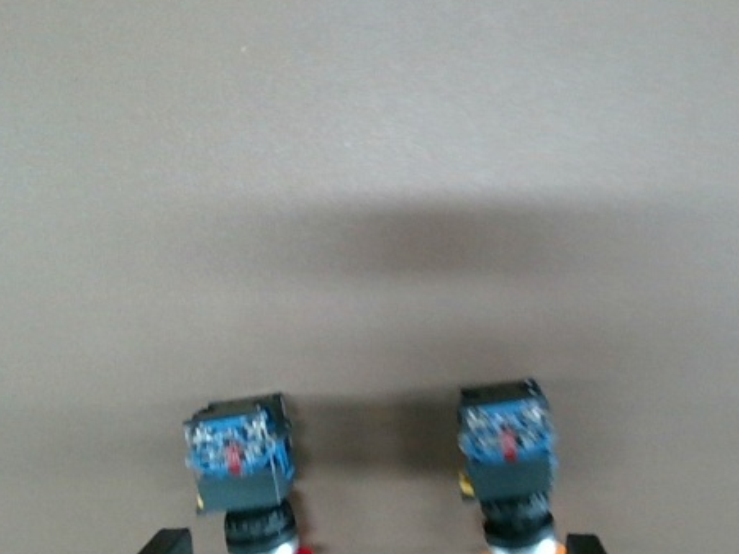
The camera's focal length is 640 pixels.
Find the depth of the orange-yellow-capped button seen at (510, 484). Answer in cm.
23.8 centimetres
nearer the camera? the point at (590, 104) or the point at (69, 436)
the point at (590, 104)
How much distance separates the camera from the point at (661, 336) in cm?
25.1 centimetres
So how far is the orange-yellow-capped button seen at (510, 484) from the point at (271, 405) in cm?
10.2 centimetres
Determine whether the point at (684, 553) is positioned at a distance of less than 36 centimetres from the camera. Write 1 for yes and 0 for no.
1
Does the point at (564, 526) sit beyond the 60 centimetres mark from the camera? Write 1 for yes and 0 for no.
0
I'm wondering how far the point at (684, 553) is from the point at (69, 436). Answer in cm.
27.9 centimetres
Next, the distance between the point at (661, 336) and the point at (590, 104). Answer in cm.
9.8 centimetres
